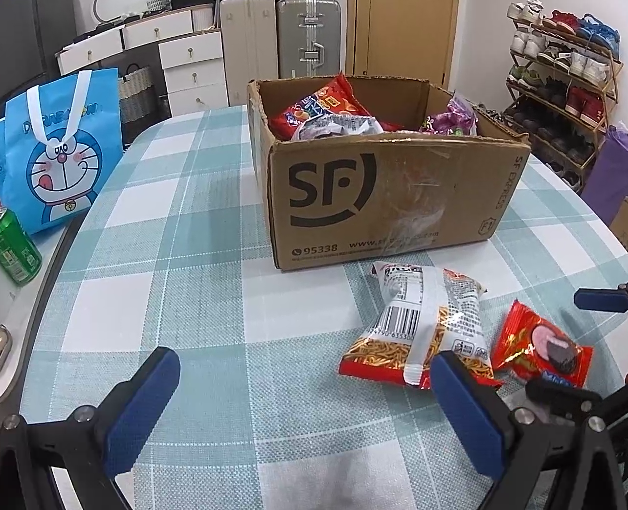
**Report the depth value at pixel column 157, row 427. Use a full sentence.**
Pixel column 157, row 427 has a depth from the camera of 16.6 centimeters.

**Is pixel column 149, row 236 nearer the camera than pixel column 423, row 387, or is it the reverse? Use a full sentence.**
Of pixel column 423, row 387 and pixel column 149, row 236, the one nearer the lens is pixel column 423, row 387.

**depth of pixel column 488, row 415
Use a full sentence.**
In this image, the depth of pixel column 488, row 415 is roughly 6.4 centimeters.

**What's the length of the vector from pixel column 125, row 285 to pixel column 488, row 415? Use a full sentence.**
The Euclidean distance from pixel column 125, row 285 to pixel column 488, row 415 measures 30.1 centimeters.

**Which is closest to the camera between pixel column 95, row 184 and pixel column 125, row 285? Use a full sentence.**
Measured from the camera, the closer of pixel column 95, row 184 and pixel column 125, row 285 is pixel column 125, row 285.

**Is the camera more than 9.5 centimeters away from pixel column 387, row 324?**
yes

**What distance separates pixel column 95, row 184 from pixel column 423, row 387? Use a full sentence.**
From pixel column 95, row 184 to pixel column 423, row 387 it is 66.7 centimeters.

